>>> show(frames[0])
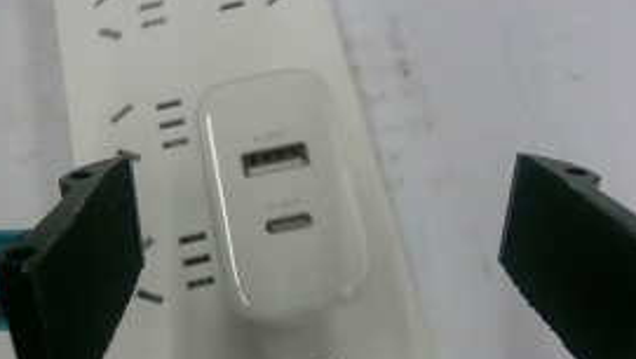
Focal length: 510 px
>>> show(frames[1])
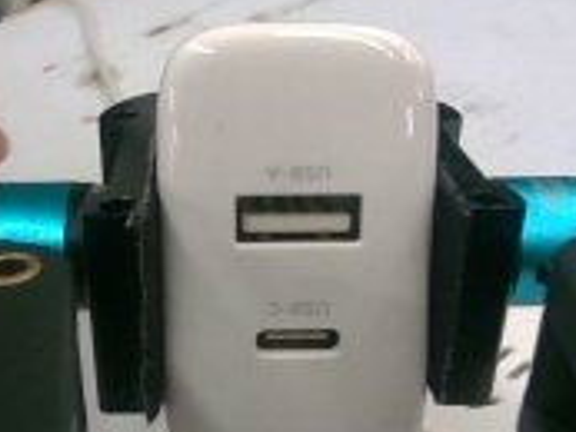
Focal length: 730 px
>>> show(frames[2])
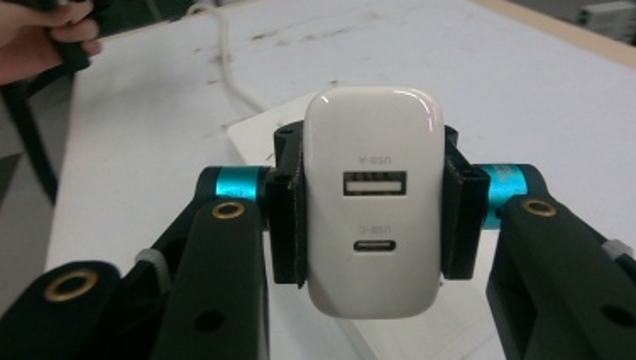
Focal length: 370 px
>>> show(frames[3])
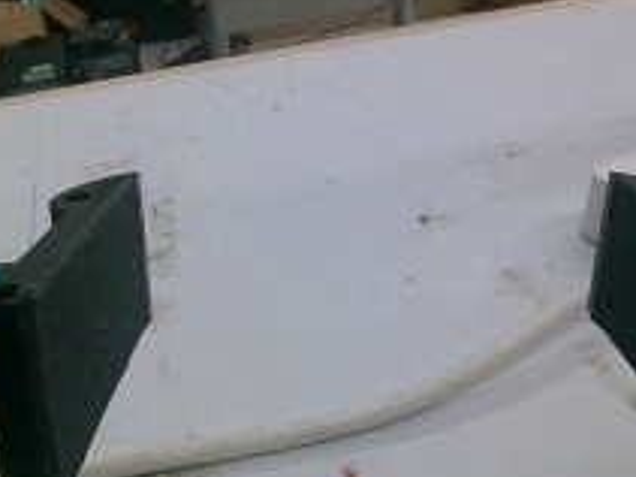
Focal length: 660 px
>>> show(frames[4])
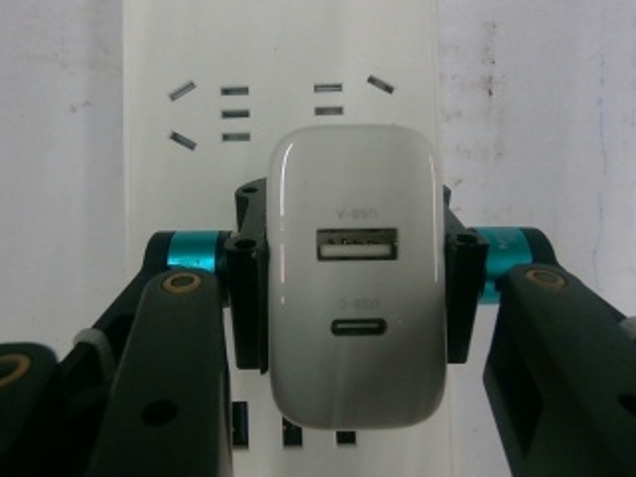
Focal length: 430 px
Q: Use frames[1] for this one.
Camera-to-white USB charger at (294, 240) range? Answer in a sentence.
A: From where the picture was taken, the white USB charger at (294, 240) is about 94 mm away.
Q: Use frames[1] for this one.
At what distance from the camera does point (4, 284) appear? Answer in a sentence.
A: The image puts point (4, 284) at a depth of 71 mm.
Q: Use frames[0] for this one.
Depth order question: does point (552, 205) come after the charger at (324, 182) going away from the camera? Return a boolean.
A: false
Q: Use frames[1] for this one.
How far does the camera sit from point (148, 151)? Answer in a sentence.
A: In camera coordinates, point (148, 151) has a depth of 96 mm.
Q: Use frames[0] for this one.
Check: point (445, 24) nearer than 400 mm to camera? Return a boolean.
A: true
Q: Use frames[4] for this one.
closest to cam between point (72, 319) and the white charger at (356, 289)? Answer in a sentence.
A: Comparing point (72, 319) with the white charger at (356, 289), the nearer to the camera is the white charger at (356, 289).
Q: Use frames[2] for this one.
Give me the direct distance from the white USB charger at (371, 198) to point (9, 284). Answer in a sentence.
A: A straight line from the white USB charger at (371, 198) to point (9, 284) would be 1357 mm long.
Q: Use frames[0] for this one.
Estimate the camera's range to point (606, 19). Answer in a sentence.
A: The distance from the camera to point (606, 19) comes out to 202 mm.
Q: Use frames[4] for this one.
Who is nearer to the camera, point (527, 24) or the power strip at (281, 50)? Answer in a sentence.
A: Checking point (527, 24) against the power strip at (281, 50), the one with less depth is the power strip at (281, 50).
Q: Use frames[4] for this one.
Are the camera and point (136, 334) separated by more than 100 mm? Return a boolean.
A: false
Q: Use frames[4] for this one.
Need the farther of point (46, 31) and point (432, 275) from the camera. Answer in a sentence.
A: For point (46, 31) versus point (432, 275), the deeper object is point (46, 31).
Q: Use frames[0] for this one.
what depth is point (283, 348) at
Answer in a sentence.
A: Point (283, 348) has a depth from the camera of 131 mm.
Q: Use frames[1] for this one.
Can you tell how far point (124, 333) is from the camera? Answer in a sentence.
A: The depth of point (124, 333) is 88 mm.
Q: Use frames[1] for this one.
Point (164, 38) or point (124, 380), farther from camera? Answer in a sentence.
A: Between point (164, 38) and point (124, 380), the greater distance from the camera belongs to point (164, 38).
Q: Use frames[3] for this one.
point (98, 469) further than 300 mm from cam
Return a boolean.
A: false
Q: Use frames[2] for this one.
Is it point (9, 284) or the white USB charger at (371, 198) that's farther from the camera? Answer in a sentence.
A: As for point (9, 284) and the white USB charger at (371, 198), the farther away is point (9, 284).
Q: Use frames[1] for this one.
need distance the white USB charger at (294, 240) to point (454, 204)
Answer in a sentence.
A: The direct distance between the white USB charger at (294, 240) and point (454, 204) works out to 20 mm.
